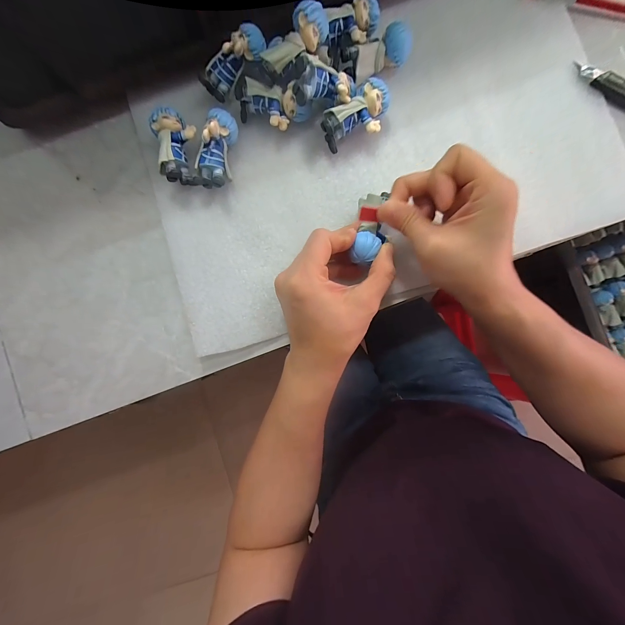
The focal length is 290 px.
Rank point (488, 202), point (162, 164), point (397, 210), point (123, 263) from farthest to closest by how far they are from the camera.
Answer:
point (123, 263), point (162, 164), point (397, 210), point (488, 202)

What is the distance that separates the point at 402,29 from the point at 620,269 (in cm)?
49.7

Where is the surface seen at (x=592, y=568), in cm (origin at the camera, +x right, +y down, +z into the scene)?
(14.2, 13.0, 14.6)

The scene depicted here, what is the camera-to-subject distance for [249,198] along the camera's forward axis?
260mm

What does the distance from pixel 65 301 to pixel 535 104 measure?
45.4 centimetres

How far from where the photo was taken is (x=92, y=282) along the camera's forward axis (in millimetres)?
261

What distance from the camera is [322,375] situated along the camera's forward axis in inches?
8.19

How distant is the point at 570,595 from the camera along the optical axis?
0.462ft

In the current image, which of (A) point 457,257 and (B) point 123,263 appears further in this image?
(B) point 123,263

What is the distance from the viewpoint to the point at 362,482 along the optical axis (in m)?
0.248

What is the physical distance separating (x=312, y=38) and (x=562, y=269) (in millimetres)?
417

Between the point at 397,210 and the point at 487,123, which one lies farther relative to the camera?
the point at 487,123

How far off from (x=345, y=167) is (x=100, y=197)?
227 mm

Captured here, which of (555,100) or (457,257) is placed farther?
(555,100)

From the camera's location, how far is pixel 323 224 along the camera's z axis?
10.04 inches

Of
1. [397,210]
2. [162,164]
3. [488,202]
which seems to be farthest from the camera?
[162,164]

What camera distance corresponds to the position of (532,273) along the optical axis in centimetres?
40.4

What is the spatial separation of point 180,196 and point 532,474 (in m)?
0.354

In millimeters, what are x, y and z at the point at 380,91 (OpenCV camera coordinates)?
(55, -180, 234)

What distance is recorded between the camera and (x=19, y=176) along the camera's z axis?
27.0cm

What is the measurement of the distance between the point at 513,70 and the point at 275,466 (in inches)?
15.67

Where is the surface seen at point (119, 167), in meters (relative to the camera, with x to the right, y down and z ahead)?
(-0.179, -0.135, 0.267)

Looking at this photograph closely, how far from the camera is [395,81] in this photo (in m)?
0.263
